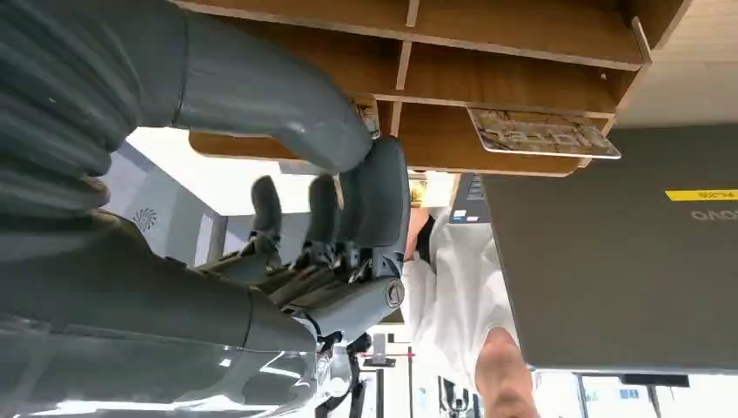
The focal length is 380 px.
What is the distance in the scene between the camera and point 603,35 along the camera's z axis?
16.5 centimetres

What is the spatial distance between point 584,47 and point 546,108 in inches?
1.11

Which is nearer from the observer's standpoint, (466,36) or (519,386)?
(466,36)

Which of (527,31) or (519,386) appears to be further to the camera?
(519,386)

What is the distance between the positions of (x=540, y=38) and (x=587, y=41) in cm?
2.3

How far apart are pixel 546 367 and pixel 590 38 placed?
17.1cm

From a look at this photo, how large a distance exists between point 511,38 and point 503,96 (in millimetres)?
26

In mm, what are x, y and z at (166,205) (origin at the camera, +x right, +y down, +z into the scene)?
(-728, -23, 1345)

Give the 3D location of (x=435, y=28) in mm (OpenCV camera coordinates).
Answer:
(26, -73, 149)

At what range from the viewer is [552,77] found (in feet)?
0.60

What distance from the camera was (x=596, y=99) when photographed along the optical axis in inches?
7.08

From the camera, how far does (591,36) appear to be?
16.4cm

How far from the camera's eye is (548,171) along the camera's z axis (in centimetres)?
19.2

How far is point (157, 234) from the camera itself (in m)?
1.30

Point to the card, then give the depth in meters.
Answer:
(542, 134), 0.157 meters

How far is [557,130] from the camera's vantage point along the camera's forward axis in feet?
0.53

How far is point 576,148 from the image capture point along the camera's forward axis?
0.491 ft
